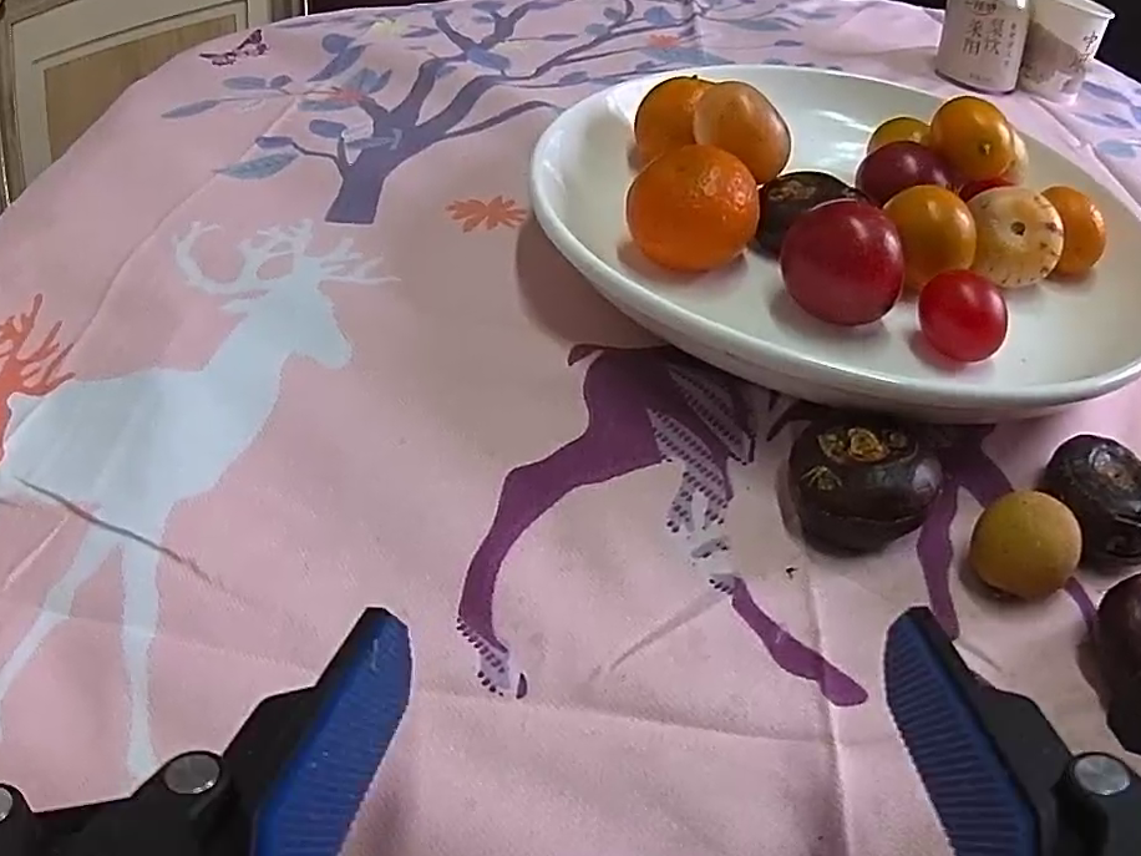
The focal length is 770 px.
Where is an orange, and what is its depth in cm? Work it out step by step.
Pixel: (694, 202)
Opposite edges: (627, 208), (760, 208)
Apparent span = 760 − 627 = 133 px
True span ≈ 4.5 cm
Depth = focal length × true span ÷ apparent span = 770 × 4.5 ÷ 133 = 26.1 cm
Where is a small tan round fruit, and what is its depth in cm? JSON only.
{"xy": [1027, 546], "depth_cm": 16.9}
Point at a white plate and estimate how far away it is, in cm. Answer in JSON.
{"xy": [1081, 338], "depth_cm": 25.0}
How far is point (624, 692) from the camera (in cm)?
15.9
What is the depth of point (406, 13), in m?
0.562
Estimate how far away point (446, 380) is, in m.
0.227
